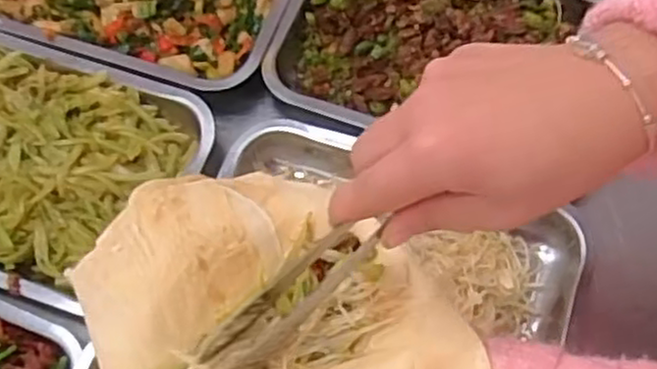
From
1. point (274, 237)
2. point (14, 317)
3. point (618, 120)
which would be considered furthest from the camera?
point (14, 317)

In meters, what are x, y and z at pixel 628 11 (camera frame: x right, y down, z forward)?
(0.122, -0.070, 0.298)

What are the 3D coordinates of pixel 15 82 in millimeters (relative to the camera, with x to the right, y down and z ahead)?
(-271, -86, 645)

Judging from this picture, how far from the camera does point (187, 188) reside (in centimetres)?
39.6

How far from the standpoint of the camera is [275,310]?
0.378m

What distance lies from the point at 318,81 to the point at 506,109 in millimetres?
384

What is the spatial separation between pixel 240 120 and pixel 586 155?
16.60 inches

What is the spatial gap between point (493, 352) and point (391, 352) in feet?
0.175

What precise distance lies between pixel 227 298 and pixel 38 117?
1.088ft

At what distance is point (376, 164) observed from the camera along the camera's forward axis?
0.313 metres

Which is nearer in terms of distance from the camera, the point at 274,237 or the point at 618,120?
the point at 618,120

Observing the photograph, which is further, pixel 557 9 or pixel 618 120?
pixel 557 9

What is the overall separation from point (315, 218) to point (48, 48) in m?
0.363

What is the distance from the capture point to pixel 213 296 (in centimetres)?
38.4

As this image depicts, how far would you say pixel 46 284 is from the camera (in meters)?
0.573

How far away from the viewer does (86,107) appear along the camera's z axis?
0.633 metres

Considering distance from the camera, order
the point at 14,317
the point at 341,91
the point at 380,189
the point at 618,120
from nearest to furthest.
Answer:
the point at 618,120
the point at 380,189
the point at 14,317
the point at 341,91

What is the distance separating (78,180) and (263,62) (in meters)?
0.189

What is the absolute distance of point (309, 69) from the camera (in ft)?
2.173

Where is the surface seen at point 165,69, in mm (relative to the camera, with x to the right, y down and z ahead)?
(-140, -98, 640)

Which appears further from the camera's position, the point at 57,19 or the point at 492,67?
the point at 57,19

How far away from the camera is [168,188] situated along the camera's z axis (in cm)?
38.8

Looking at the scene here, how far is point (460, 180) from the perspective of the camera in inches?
11.32
